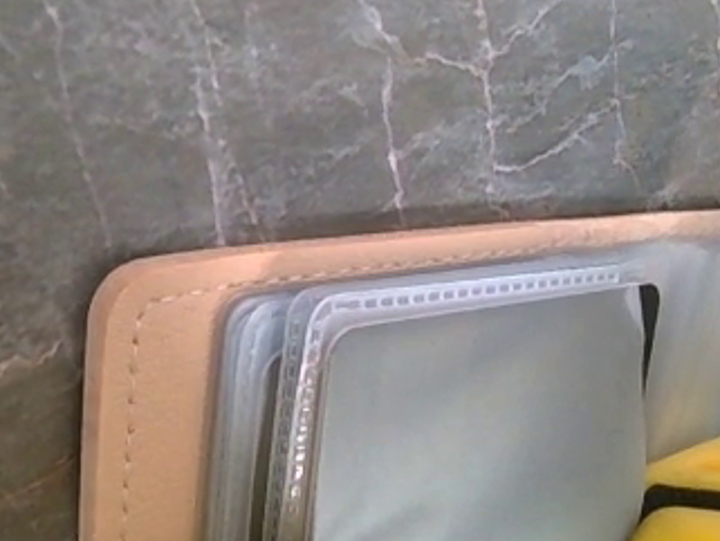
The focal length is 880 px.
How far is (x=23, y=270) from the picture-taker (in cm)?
7.2

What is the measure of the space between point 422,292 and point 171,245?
2.9 cm

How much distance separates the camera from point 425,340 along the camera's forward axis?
0.10 meters

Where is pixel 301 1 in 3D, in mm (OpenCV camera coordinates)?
(-5, -25, 81)

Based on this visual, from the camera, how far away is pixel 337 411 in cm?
9.2

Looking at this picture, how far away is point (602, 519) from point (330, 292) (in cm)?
5.8

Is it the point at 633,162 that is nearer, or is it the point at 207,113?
the point at 207,113

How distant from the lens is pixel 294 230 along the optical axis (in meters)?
0.09

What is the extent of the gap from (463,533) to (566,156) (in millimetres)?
48

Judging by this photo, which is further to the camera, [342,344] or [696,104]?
[696,104]

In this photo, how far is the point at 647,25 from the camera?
0.378 feet

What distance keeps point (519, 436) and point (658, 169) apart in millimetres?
45

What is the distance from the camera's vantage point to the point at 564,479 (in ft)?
0.38

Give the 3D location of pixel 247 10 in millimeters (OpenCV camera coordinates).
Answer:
(-10, -23, 78)

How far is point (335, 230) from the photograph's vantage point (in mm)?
93

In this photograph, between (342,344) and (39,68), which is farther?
(342,344)

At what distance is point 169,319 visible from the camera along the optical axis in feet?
0.26

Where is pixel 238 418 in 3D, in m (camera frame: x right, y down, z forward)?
(-0.012, 0.015, 0.086)

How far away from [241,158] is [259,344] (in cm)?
1.8

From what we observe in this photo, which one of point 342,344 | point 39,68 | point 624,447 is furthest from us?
point 624,447

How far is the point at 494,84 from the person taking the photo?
0.332 feet

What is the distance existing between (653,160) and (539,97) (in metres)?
0.03

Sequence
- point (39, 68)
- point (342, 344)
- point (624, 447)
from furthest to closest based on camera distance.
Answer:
point (624, 447) > point (342, 344) > point (39, 68)
